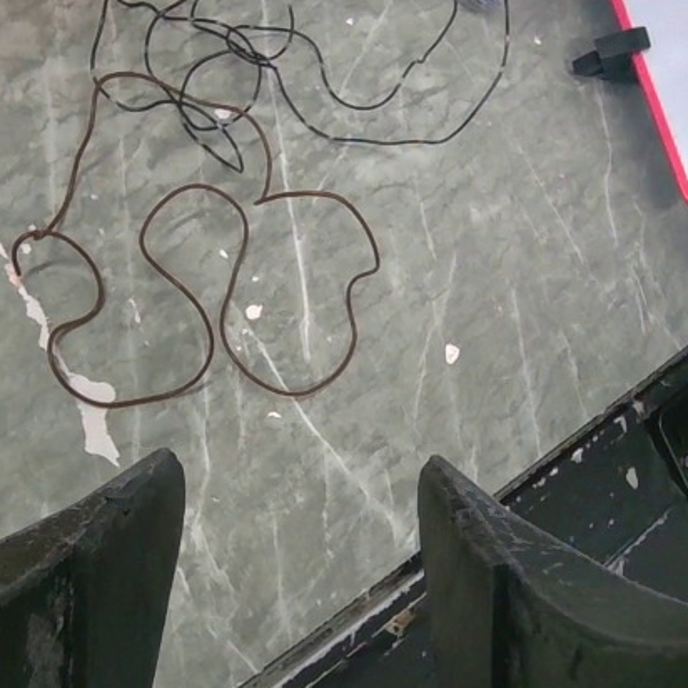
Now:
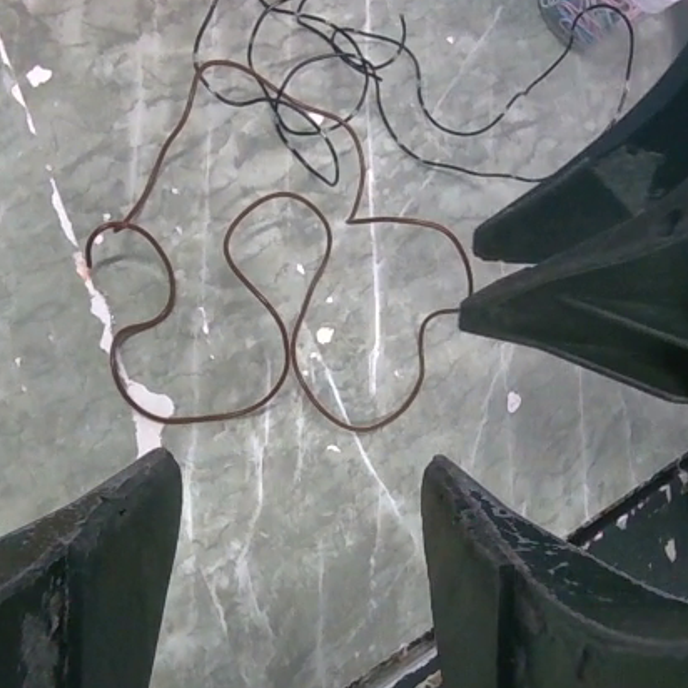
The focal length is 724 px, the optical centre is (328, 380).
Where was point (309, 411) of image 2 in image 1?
[246, 383]
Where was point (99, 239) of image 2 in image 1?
[25, 249]
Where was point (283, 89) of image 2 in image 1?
[183, 90]
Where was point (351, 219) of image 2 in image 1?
[258, 200]
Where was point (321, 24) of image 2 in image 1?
[215, 25]
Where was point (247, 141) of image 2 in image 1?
[159, 142]
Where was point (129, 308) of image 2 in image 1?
[62, 307]
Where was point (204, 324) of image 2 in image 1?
[135, 314]
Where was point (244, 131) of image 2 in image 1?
[155, 134]
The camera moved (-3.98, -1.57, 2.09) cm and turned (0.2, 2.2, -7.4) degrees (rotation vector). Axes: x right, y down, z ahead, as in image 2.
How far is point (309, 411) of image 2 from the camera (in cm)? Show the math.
In image 1: (246, 383)
Lens distortion: small
Corrected for the turn = (246, 383) rotated by (-0.2, -2.2, 7.4) degrees = (218, 373)
Parallax in x = 218 − 309 = -91 px
Pixels from centre = 218 − 328 = -110 px
Depth = (focal length × move right − pixels from centre × move ahead) ÷ parallax = (724 × (-3.98) − (-110) × 2.09) ÷ (-91) = (-2881.52 − (-229.9)) ÷ (-91) = -2651.62 ÷ (-91) = 29.1 cm
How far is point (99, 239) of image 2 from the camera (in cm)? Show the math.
In image 1: (25, 249)
Lens distortion: small
Corrected for the turn = (25, 249) rotated by (-0.2, -2.2, 7.4) degrees = (12, 209)
Parallax in x = 12 − 99 = -87 px
Pixels from centre = 12 − 328 = -316 px
Depth = (focal length × move right − pixels from centre × move ahead) ÷ parallax = (724 × (-3.98) − (-316) × 2.09) ÷ (-87) = (-2881.52 − (-660.44)) ÷ (-87) = -2221.08 ÷ (-87) = 25.5 cm
